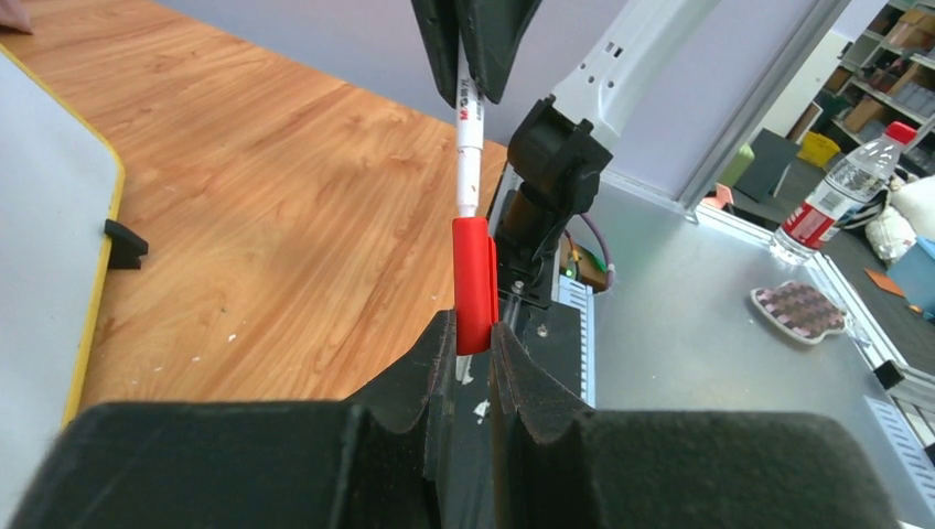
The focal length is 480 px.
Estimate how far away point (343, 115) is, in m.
0.620
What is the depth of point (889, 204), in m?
3.678
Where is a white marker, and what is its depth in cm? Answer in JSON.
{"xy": [469, 116], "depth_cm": 16.9}
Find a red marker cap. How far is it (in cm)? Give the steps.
Position in the image: (475, 250)
Edges: (473, 217), (477, 351)
Span in pixels = sqrt((477 - 473)^2 + (351 - 217)^2) = 134 px
Real span: about 4.0 cm
Distance from the camera = focal length * real span / span in pixels = 480 * 4.0 / 134 = 14.3 cm
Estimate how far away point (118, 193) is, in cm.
35.3
